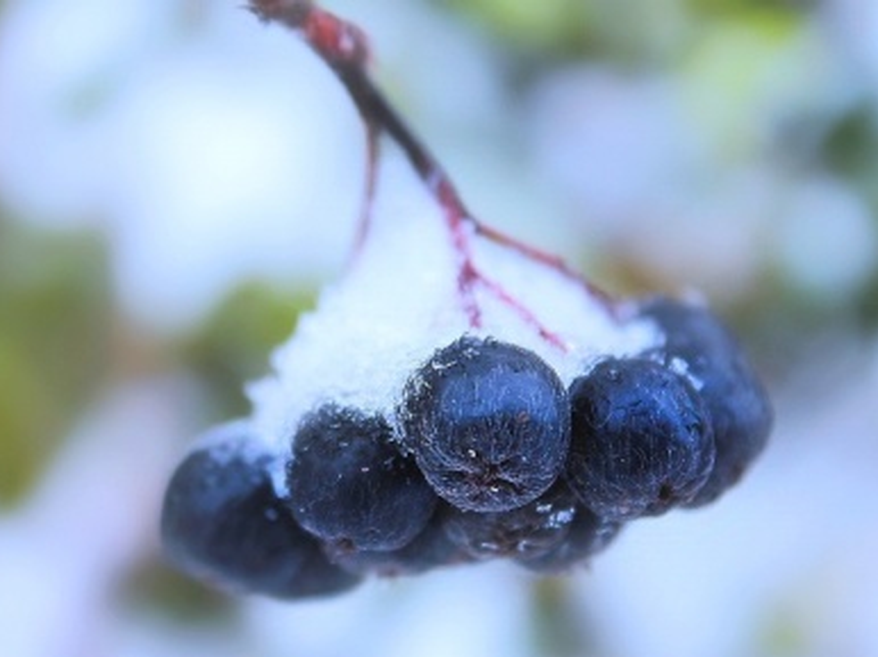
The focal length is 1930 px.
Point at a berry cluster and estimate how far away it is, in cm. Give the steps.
Location: (476, 467)
Edge pixels: (162, 535), (763, 394)
Size in pixels = sqrt((763 - 162)^2 + (535 - 394)^2) = 617 px
Physical size ≈ 3.4 cm
Depth = focal length * physical size / size in pixels = 1930 * 3.4 / 617 = 10.6 cm
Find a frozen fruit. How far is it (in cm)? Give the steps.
Location: (717, 387)
Edge pixels: (678, 301), (747, 467)
Size in pixels = sqrt((747 - 678)^2 + (467 - 301)^2) = 180 px
Physical size ≈ 1.1 cm
Depth = focal length * physical size / size in pixels = 1930 * 1.1 / 180 = 11.8 cm
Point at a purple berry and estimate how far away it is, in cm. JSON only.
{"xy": [485, 423], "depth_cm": 10.1}
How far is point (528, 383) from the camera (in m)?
0.101
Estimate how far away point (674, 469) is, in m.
0.106
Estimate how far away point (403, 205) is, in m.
0.121
